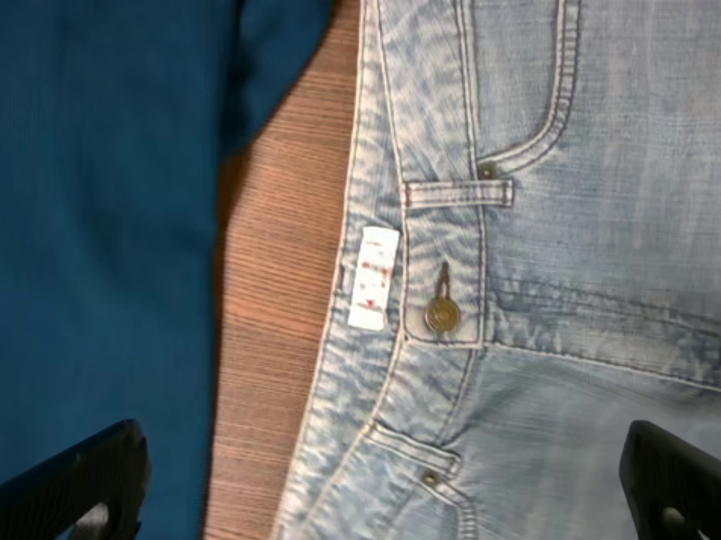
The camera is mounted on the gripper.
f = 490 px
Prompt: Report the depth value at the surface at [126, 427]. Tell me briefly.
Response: Roughly 92 millimeters from the viewpoint.

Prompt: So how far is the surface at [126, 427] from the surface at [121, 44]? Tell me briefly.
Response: Close to 188 millimeters.

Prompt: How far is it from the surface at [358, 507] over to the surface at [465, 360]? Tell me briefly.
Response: Around 102 millimeters.

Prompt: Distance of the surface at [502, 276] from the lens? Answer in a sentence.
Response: Its depth is about 240 millimeters.

